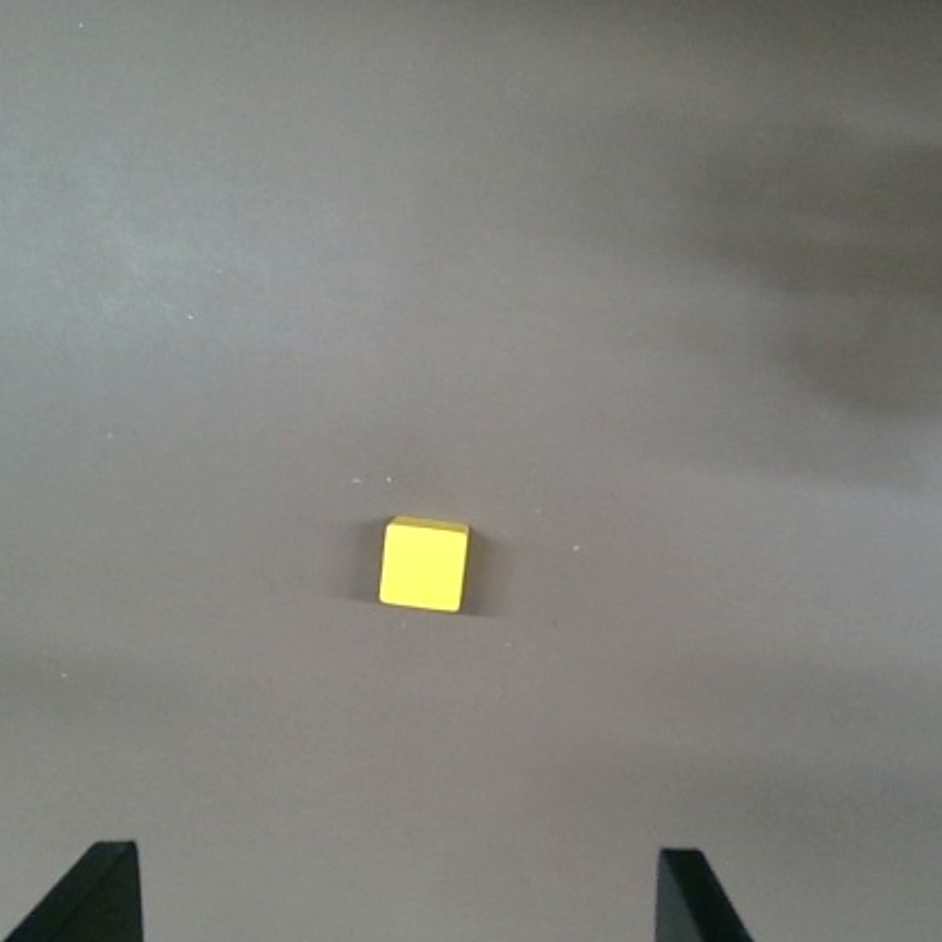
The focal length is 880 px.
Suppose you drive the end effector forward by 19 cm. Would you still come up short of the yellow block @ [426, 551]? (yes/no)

yes

